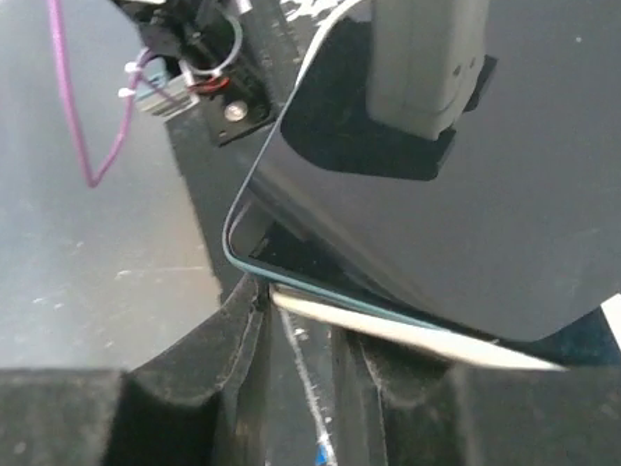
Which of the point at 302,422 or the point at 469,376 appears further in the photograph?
the point at 302,422

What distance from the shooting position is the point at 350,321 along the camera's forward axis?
9.7 centimetres

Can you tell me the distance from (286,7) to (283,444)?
397 mm

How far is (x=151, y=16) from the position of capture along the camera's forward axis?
16.39 inches

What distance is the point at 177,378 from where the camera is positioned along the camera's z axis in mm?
76

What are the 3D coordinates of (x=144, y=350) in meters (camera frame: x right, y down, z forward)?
(-0.152, 0.108, 0.507)

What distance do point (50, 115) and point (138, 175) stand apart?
152mm

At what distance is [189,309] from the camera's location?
498mm

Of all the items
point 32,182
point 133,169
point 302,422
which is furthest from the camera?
point 32,182

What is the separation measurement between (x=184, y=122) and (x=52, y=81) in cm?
19.7

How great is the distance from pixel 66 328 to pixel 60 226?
0.106m

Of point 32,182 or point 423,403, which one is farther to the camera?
point 32,182

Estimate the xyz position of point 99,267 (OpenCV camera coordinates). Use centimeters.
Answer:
(-20.8, 3.3, 54.1)

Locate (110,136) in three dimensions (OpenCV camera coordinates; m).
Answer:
(-0.209, -0.102, 0.567)

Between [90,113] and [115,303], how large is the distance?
21.1 cm

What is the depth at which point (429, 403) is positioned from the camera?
0.136 ft

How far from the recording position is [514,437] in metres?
0.033

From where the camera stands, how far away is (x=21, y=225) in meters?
0.589

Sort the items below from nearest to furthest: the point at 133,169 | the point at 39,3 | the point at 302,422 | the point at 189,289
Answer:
the point at 302,422, the point at 189,289, the point at 133,169, the point at 39,3

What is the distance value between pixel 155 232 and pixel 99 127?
14.3 centimetres

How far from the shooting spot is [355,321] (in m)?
0.095

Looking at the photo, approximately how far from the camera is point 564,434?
0.033 meters

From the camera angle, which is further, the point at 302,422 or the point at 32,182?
the point at 32,182
